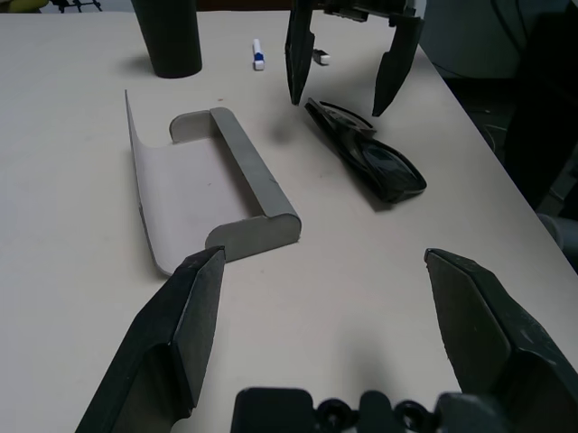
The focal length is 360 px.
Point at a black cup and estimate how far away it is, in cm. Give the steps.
Pixel: (167, 22)
Edges: (144, 40), (198, 34)
Apparent size = sqrt((198 - 144)^2 + (40 - 34)^2) = 54 px
Physical size ≈ 6.1 cm
Distance = focal length * physical size / apparent size = 360 * 6.1 / 54 = 40.7 cm
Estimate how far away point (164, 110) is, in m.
0.358
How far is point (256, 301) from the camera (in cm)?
18.4
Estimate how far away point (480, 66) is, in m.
1.789
